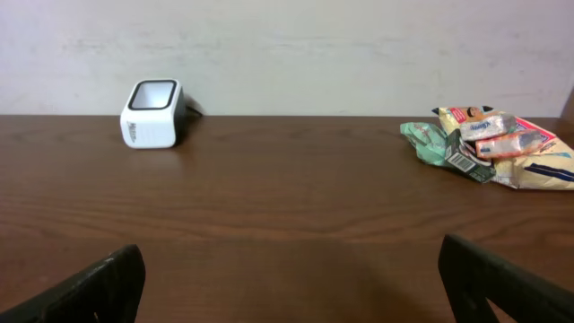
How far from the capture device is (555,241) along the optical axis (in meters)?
0.317

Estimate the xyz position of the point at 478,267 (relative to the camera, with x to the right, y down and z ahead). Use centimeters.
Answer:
(5.1, 2.8, 7.6)

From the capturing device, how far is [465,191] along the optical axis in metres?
0.395

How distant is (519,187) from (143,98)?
597 millimetres

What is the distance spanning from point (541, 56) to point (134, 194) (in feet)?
2.499

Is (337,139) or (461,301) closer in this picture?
(461,301)

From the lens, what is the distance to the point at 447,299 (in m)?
0.262

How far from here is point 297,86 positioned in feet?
1.950

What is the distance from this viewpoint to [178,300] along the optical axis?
0.265m

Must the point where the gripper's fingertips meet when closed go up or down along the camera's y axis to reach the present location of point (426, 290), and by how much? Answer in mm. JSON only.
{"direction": "down", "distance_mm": 87}

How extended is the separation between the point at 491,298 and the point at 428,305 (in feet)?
0.727

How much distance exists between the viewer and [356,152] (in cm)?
49.0

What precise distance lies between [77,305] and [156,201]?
13.60 inches

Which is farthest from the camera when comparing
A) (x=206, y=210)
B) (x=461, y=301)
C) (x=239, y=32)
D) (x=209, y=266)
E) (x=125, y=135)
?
(x=239, y=32)

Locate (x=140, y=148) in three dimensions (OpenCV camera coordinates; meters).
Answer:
(-0.249, -0.020, 0.502)

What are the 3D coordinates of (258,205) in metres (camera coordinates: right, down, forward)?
(-0.033, 0.059, 0.376)

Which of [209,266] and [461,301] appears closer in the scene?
[461,301]

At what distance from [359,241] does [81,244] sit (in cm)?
31.0

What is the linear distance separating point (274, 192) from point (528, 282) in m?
0.342

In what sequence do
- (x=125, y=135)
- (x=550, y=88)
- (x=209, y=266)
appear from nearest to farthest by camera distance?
1. (x=209, y=266)
2. (x=125, y=135)
3. (x=550, y=88)

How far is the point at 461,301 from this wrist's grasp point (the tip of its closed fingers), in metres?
0.053

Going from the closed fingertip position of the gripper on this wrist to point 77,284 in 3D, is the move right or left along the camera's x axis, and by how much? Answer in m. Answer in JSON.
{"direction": "left", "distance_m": 0.046}

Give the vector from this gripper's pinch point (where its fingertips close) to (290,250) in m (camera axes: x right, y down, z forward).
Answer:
(0.006, 0.062, 0.217)

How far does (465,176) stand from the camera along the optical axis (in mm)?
427

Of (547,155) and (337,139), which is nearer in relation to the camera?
(547,155)

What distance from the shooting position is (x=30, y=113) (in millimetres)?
639

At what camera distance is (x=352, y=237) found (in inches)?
12.87
